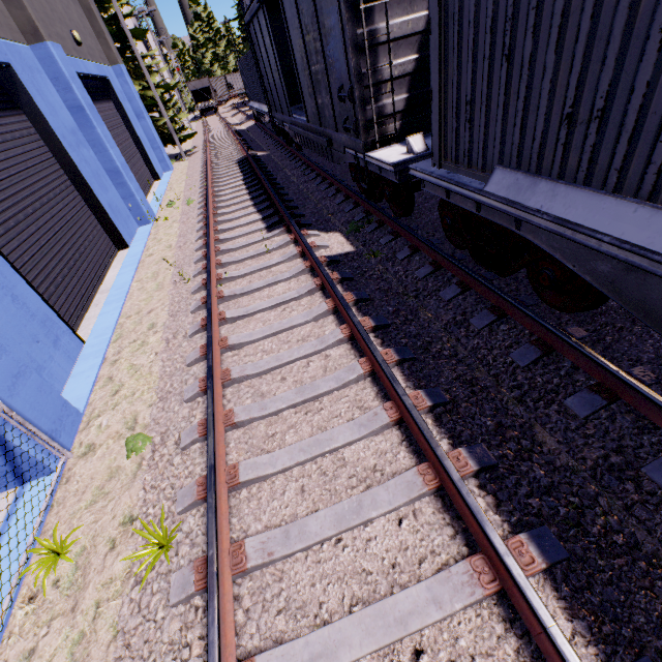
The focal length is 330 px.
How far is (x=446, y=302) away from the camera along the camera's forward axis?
16.4 feet

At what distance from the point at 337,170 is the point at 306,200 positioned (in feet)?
7.60

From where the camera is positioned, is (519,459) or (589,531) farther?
(519,459)

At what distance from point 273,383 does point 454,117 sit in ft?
13.8

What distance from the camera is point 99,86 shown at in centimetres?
1463

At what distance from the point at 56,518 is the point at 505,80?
6.72 m

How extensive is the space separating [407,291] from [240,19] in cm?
6152

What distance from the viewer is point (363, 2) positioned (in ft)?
17.2

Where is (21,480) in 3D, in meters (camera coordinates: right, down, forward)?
(-3.81, 1.84, 4.07)

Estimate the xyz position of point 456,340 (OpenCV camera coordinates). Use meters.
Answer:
(1.68, 0.13, 4.43)

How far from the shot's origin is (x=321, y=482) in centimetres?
328

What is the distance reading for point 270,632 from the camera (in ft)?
8.14

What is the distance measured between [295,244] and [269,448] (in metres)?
5.17

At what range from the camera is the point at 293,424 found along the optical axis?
3883mm

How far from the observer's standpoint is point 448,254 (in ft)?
17.9

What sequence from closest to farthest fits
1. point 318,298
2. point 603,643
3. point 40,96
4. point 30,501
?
point 603,643, point 30,501, point 318,298, point 40,96

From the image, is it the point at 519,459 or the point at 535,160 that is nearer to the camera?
the point at 519,459

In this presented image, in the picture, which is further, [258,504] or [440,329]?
[440,329]

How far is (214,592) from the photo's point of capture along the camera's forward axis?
2.48m

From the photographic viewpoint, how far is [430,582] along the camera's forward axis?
2439 mm

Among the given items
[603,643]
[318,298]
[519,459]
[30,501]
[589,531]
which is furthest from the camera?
[318,298]

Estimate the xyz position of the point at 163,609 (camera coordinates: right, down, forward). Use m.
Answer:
(-1.39, 2.32, 2.76)

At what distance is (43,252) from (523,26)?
8.55 m
